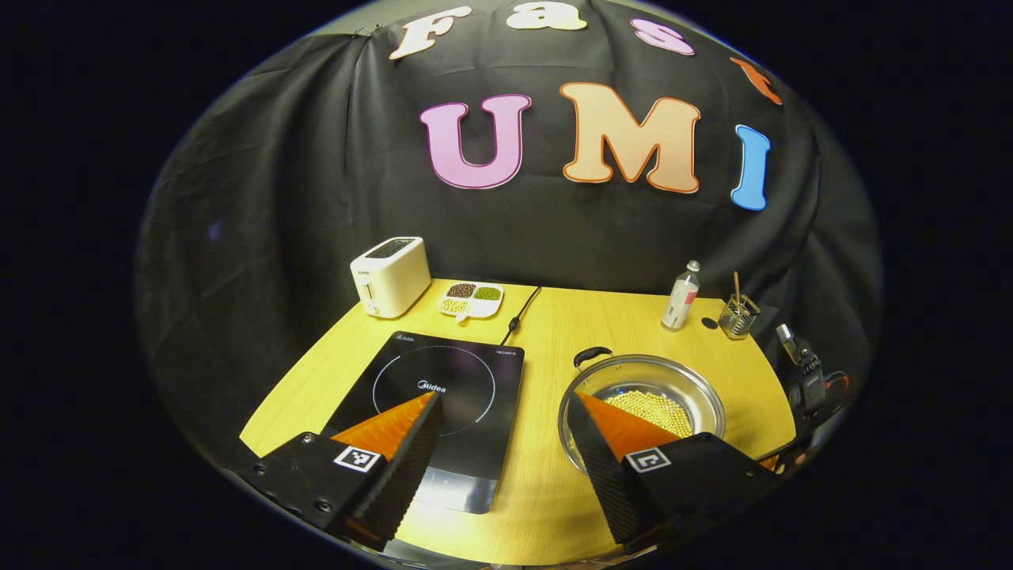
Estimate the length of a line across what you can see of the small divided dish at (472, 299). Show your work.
Physical size ≈ 16.0 cm
Edge pixels: (440, 299), (500, 304)
Size in pixels = √((500 − 440)² + (304 − 299)²) = 60 px
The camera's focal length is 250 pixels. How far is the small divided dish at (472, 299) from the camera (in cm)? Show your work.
Depth = focal length × physical size / size in pixels = 250 × 16.0 / 60 = 66.7 cm
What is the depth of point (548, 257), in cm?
68.0
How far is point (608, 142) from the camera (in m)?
0.459
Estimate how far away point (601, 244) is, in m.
0.625
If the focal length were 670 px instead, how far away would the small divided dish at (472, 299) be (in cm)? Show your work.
Depth = focal length × physical size / size in pixels = 670 × 16.0 / 60 = 178.7 cm
